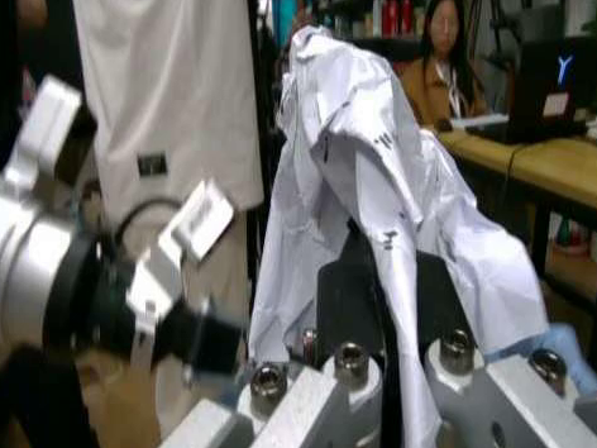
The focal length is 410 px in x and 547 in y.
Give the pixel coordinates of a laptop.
(x=557, y=70)
